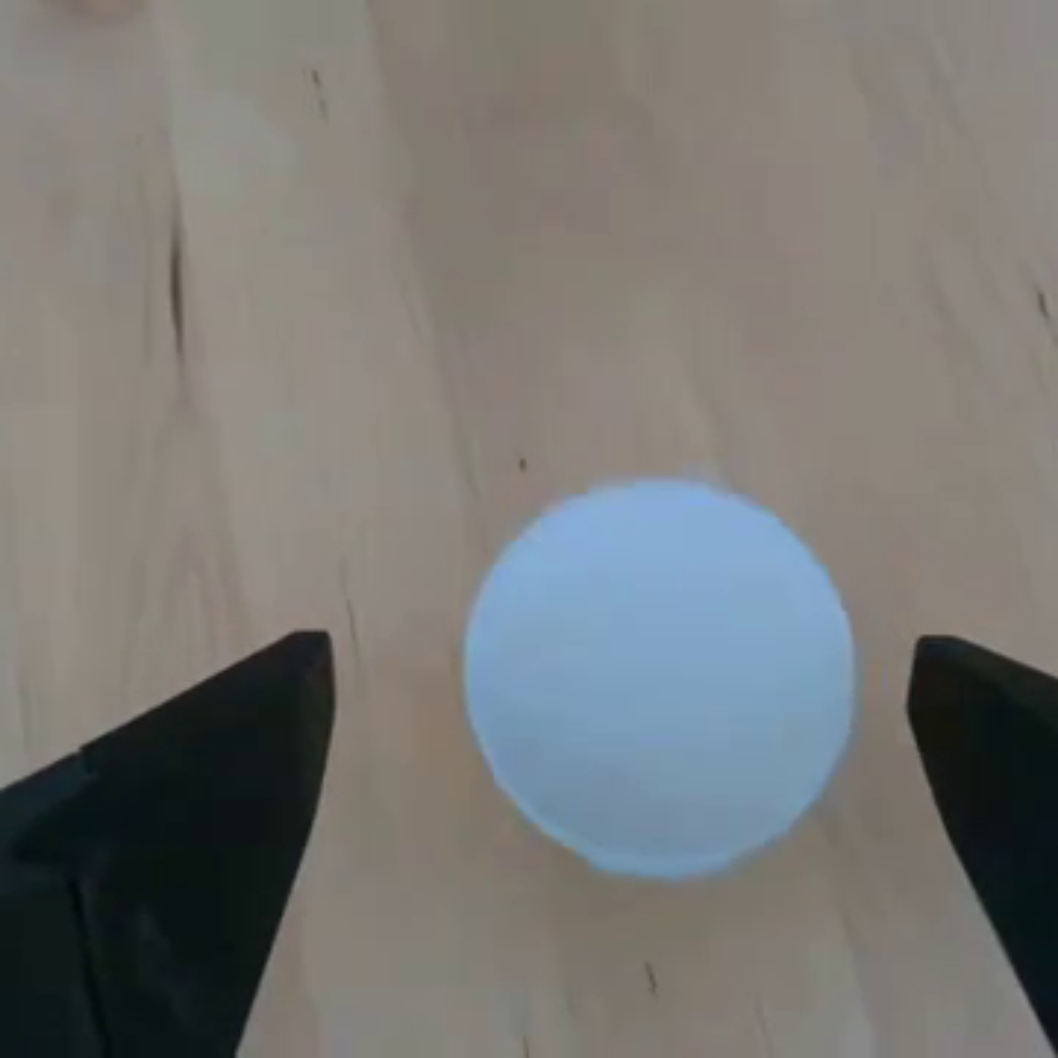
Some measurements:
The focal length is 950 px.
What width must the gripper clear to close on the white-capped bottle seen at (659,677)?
Just about 44 mm.

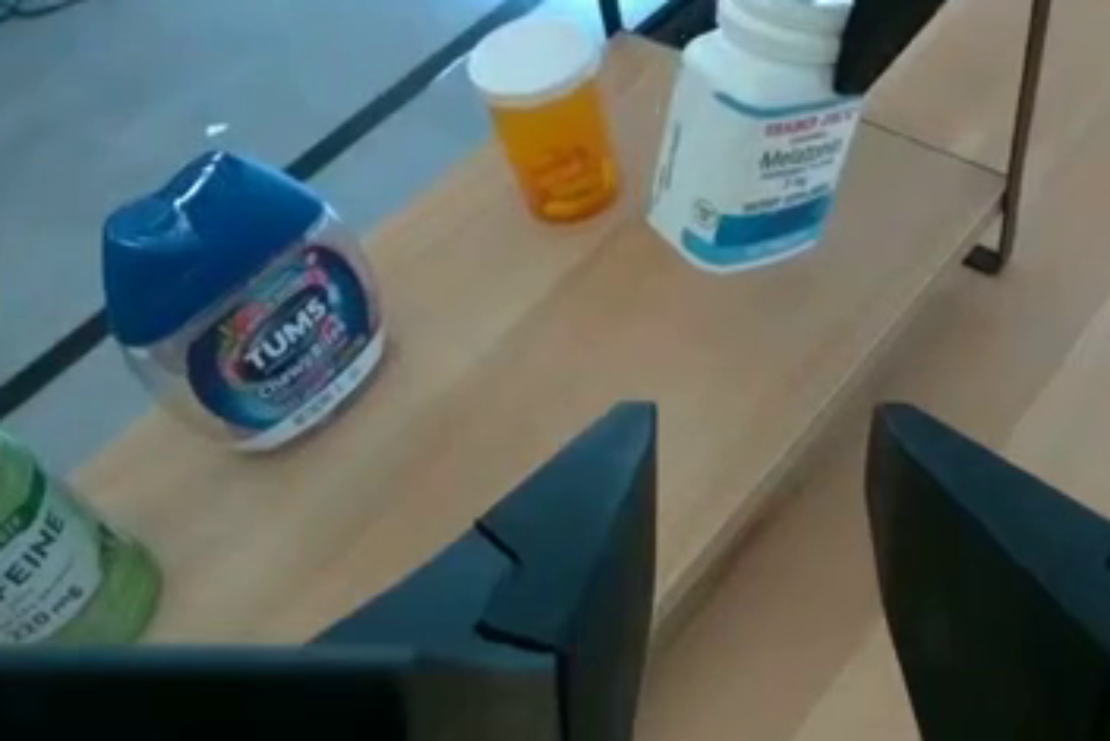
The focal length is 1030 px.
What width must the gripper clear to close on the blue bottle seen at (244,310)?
Just about 66 mm.

